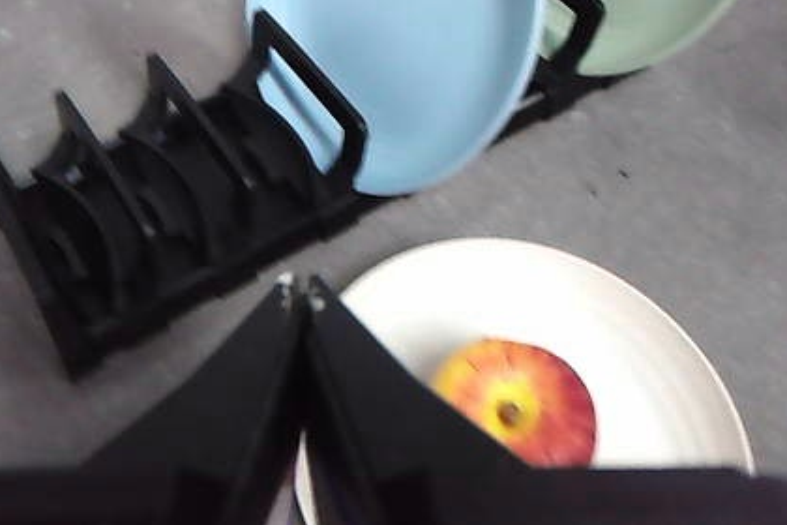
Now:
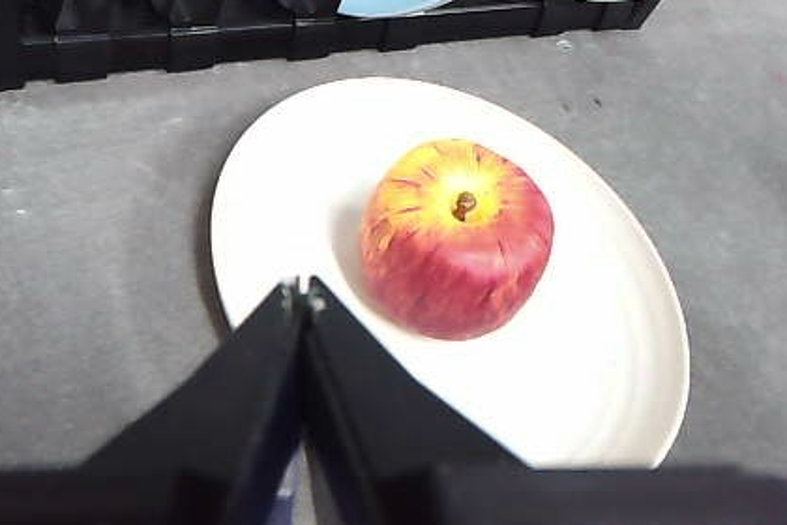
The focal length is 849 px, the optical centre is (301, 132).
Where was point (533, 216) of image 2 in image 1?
[573, 411]
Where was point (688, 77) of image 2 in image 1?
[709, 107]
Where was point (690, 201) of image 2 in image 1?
[735, 258]
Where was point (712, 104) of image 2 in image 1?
[739, 130]
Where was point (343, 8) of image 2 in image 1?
[359, 188]
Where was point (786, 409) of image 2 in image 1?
out of view
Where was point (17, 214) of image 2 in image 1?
hidden
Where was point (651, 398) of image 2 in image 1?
hidden
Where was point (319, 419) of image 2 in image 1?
on the gripper
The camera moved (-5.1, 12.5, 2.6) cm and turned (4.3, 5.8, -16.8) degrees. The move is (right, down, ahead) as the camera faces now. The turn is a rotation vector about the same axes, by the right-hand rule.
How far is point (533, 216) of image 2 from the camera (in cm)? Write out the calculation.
In image 1: (573, 411)
Lens distortion: small
Without the rotation = (573, 411) rotated by (-4.3, -5.8, 16.8) degrees = (388, 531)
Parallax in y = 531 - 216 = 315 px
Pixels from centre = 531 - 132 = 399 px
Depth = (focal length * move down - pixels from centre * move ahead) / parallax = (849 * 12.5 - 399 * 2.6) / 315 = (10612.5 - 1037.4) / 315 = 9575.1 / 315 = 30.4 cm
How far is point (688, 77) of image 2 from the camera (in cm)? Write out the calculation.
In image 1: (709, 107)
Lens distortion: small
Without the rotation = (709, 107) rotated by (-4.3, -5.8, 16.8) degrees = (592, 272)
Parallax in y = 272 - 77 = 195 px
Pixels from centre = 272 - 132 = 140 px
Depth = (focal length * move down - pixels from centre * move ahead) / parallax = (849 * 12.5 - 140 * 2.6) / 195 = (10612.5 - 364) / 195 = 10248.5 / 195 = 52.6 cm
